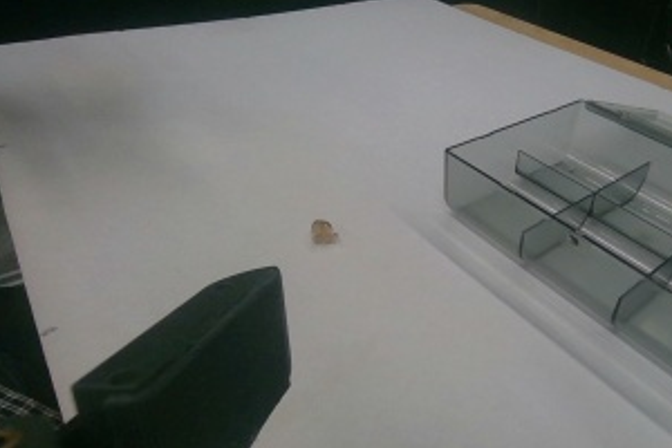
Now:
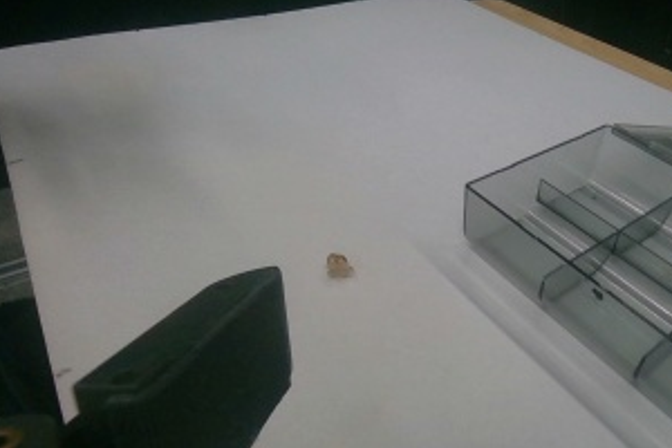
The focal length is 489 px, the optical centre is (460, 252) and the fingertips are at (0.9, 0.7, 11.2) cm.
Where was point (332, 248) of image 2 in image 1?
[316, 215]
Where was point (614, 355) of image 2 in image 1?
[594, 303]
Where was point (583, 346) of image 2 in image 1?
[564, 300]
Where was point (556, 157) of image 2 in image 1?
[533, 129]
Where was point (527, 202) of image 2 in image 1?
[506, 174]
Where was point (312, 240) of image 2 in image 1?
[297, 211]
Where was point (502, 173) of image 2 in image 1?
[482, 140]
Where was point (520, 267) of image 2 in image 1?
[501, 231]
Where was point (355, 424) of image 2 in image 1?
[340, 371]
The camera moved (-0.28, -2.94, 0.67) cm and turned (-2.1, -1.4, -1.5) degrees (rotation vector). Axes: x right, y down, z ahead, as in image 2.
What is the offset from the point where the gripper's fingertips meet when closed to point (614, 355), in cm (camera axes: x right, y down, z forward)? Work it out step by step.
In image 1: (594, 303)
Lens distortion: small
With the camera's turn undone = (594, 303) rotated by (2.1, 1.4, 1.5) degrees = (605, 289)
Shift in y = 289 - 355 = -66 px
Pixels from centre = 289 - 252 = 37 px
Depth = (focal length * move down - pixels from centre * move ahead) / shift = (489 * (-2.94) - 37 * 0.67) / (-66) = (-1437.66 - 24.79) / (-66) = -1462.45 / (-66) = 22.2 cm
Right of the camera = (x - centre x) * depth / focal length = (614 - 460) * 22.2 / 489 = 7.0 cm
Down from the camera = (y - centre y) * depth / focal length = (355 - 252) * 22.2 / 489 = 4.7 cm
Offset = (right, down, depth) - fingertips = (7.0, 4.7, 22.2) - (0.9, 0.7, 11.2) = (6.1, 4.0, 11.0) cm
Between the fingers? no
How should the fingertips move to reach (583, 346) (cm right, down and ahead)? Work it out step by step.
In image 1: (564, 300)
Lens distortion: small
With the camera's turn undone = (564, 300) rotated by (2.1, 1.4, 1.5) degrees = (575, 285)
Shift in y = 285 - 346 = -61 px
Pixels from centre = 285 - 252 = 33 px
Depth = (focal length * move down - pixels from centre * move ahead) / shift = (489 * (-2.94) - 33 * 0.67) / (-61) = (-1437.66 - 22.11) / (-61) = -1459.77 / (-61) = 23.9 cm
Right of the camera = (x - centre x) * depth / focal length = (583 - 460) * 23.9 / 489 = 6.0 cm
Down from the camera = (y - centre y) * depth / focal length = (346 - 252) * 23.9 / 489 = 4.6 cm
Offset = (right, down, depth) - fingertips = (6.0, 4.6, 23.9) - (0.9, 0.7, 11.2) = (5.1, 3.9, 12.7) cm
Between the fingers? no
